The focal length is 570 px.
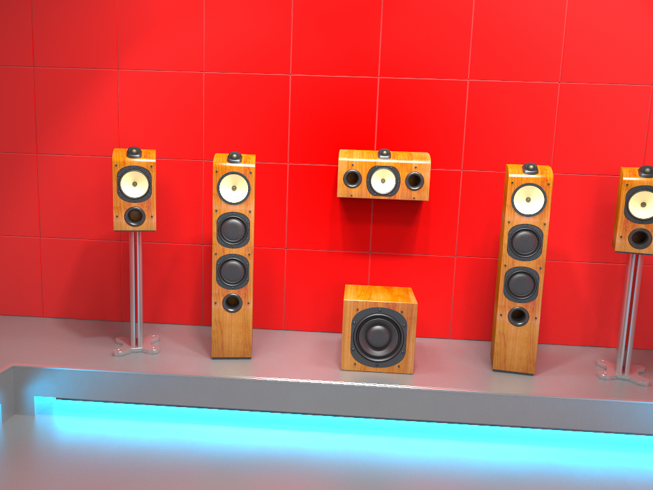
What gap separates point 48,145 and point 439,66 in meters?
2.32

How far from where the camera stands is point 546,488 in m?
2.28

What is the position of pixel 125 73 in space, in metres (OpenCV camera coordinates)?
(-1.16, -0.99, 3.26)

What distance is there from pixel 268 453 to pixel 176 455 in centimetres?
39

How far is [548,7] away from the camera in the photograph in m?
3.08

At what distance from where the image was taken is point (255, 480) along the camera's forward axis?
2.26 meters

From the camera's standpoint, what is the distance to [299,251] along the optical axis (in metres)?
3.35

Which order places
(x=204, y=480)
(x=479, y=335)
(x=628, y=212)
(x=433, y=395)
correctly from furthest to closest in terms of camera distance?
(x=479, y=335) > (x=628, y=212) > (x=433, y=395) > (x=204, y=480)

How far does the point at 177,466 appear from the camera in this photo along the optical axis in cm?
234

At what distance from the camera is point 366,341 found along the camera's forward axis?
2787mm

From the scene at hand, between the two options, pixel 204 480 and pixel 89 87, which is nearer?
pixel 204 480

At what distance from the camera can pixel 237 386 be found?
105 inches

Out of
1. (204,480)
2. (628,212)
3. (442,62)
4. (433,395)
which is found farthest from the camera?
(442,62)

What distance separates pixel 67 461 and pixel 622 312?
2.67 meters

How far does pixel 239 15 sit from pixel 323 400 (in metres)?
2.14

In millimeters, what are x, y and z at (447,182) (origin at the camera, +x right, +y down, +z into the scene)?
(697, -360, 3243)

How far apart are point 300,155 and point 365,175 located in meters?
0.46

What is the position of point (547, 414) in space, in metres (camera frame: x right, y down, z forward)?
(1.01, 0.78, 2.59)

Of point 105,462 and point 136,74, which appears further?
point 136,74

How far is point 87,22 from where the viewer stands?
3232mm

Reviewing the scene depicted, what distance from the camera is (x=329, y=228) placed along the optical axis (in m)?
3.32

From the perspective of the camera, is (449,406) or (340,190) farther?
(340,190)

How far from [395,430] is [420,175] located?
1.31 m
